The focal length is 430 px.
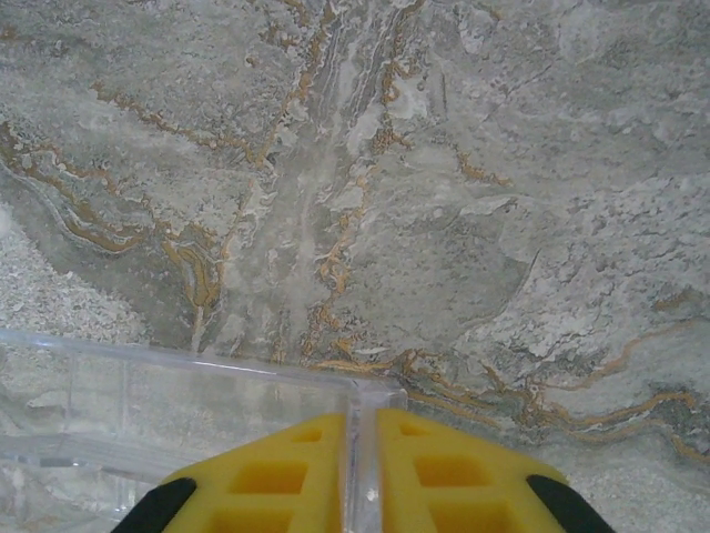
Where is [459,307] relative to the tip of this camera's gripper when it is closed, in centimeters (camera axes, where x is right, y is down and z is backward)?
(3.1, -2.3, -4.1)

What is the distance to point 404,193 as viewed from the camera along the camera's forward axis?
0.136 meters

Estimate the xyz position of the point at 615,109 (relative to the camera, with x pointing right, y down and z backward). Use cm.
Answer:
(7.3, -4.4, -12.1)

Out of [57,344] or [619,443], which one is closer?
[619,443]

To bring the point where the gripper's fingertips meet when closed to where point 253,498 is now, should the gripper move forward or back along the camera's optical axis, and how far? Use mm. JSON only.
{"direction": "back", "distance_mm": 34}

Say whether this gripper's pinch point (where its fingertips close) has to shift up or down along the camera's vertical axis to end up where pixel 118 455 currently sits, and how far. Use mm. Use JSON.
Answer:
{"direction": "down", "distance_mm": 39}

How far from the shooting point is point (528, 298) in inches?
5.10

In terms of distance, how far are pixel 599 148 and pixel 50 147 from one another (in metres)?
0.194

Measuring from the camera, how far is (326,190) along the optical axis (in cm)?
14.2

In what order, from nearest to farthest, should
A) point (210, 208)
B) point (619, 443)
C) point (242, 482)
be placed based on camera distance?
point (242, 482) → point (619, 443) → point (210, 208)

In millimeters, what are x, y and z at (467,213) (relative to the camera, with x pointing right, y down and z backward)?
(34, -16, -132)

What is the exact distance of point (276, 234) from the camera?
0.482 ft

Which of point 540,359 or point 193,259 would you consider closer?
point 540,359

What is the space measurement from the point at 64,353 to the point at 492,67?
0.188 metres

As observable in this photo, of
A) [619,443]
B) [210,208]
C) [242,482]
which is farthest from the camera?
[210,208]

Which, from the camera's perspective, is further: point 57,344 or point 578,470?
point 57,344

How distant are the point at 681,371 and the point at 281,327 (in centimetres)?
12.1

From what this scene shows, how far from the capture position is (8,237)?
0.571ft

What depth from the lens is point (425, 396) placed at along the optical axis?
0.455 ft

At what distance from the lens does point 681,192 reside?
119 mm

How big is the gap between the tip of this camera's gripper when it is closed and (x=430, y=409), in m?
0.052

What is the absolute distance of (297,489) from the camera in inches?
2.82

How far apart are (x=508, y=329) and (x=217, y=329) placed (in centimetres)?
9.8

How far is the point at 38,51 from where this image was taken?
165 millimetres

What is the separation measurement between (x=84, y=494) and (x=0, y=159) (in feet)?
0.457

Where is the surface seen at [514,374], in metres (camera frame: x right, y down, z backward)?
(0.048, 0.033, -0.132)

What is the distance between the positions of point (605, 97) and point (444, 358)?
0.089 metres
